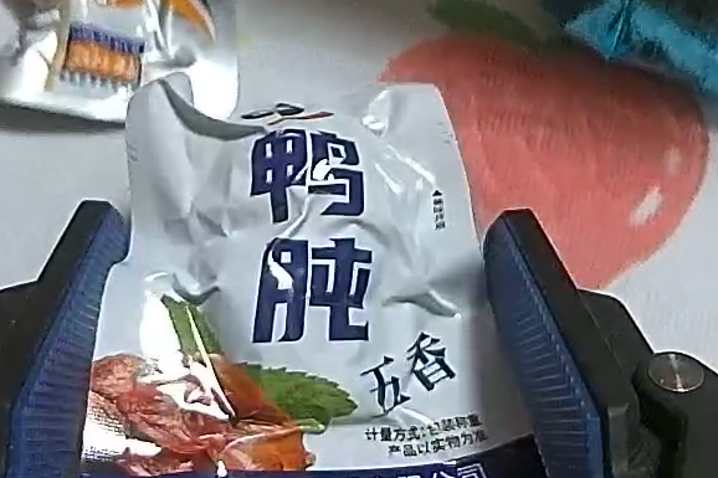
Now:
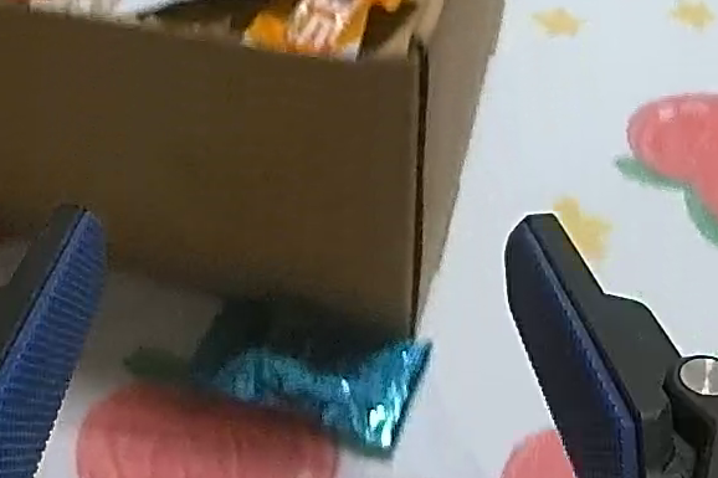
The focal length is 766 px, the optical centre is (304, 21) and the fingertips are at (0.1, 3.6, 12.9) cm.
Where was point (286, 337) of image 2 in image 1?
out of view
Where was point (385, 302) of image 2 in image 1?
out of view
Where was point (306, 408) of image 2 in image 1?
[678, 69]
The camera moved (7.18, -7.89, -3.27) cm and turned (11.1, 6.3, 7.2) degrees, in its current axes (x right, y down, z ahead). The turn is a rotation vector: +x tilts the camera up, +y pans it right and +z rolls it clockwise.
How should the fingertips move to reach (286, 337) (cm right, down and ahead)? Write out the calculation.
Match in image 1: out of view, so can't triangulate
Depth by eye: about 21.9 cm
Right of the camera: about -0.5 cm
Down from the camera: about 9.6 cm
Offset = (right, down, depth) - fingertips = (-0.5, 9.6, 21.9) - (0.1, 3.6, 12.9) = (-0.6, 6.0, 9.0) cm
Between the fingers? no
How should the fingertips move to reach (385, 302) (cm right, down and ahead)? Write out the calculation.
Match in image 1: out of view, so can't triangulate
Depth by eye: about 20.9 cm
Right of the camera: about 2.3 cm
Down from the camera: about 8.1 cm
Offset = (right, down, depth) - fingertips = (2.3, 8.1, 20.9) - (0.1, 3.6, 12.9) = (2.2, 4.5, 8.0) cm
Between the fingers? no
